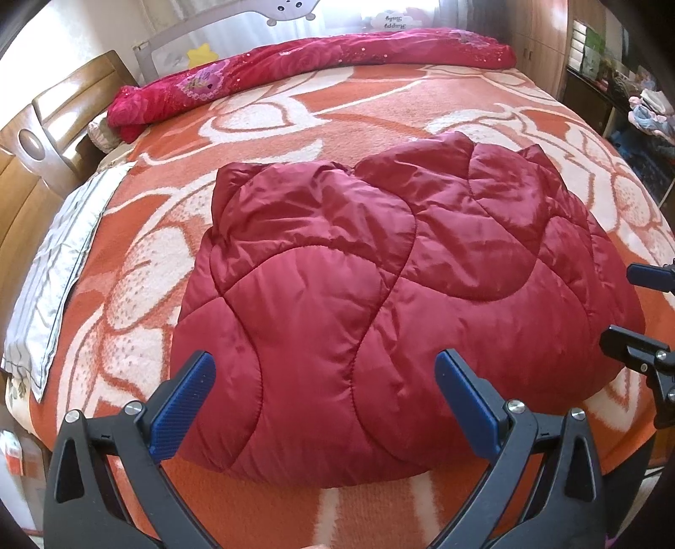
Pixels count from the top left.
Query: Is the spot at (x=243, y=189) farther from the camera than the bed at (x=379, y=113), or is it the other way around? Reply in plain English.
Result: Of the spot at (x=243, y=189) and the bed at (x=379, y=113), the more distant from the viewpoint is the bed at (x=379, y=113).
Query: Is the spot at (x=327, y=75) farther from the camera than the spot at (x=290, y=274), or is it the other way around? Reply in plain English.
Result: Of the spot at (x=327, y=75) and the spot at (x=290, y=274), the more distant from the viewpoint is the spot at (x=327, y=75).
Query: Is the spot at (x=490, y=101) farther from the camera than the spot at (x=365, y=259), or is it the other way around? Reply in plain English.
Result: Of the spot at (x=490, y=101) and the spot at (x=365, y=259), the more distant from the viewpoint is the spot at (x=490, y=101).
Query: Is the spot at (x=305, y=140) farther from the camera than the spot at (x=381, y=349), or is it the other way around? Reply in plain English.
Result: Of the spot at (x=305, y=140) and the spot at (x=381, y=349), the more distant from the viewpoint is the spot at (x=305, y=140).
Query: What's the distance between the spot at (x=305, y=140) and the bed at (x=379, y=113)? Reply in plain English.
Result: The spot at (x=305, y=140) and the bed at (x=379, y=113) sit about 18.2 cm from each other.
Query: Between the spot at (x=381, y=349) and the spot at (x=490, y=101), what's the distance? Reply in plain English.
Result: As the crow flies, the spot at (x=381, y=349) to the spot at (x=490, y=101) is 73.8 cm.
